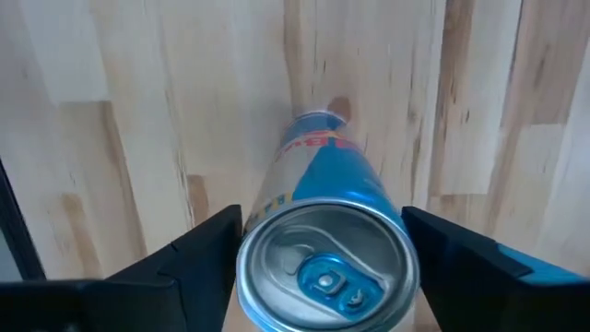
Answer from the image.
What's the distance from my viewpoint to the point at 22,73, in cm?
20.1 cm
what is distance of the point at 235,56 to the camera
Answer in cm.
19.3 cm
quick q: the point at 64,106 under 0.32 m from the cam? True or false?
true
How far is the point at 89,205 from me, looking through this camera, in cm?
23.2 cm
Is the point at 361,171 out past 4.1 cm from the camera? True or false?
true
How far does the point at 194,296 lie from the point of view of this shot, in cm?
6.6 cm
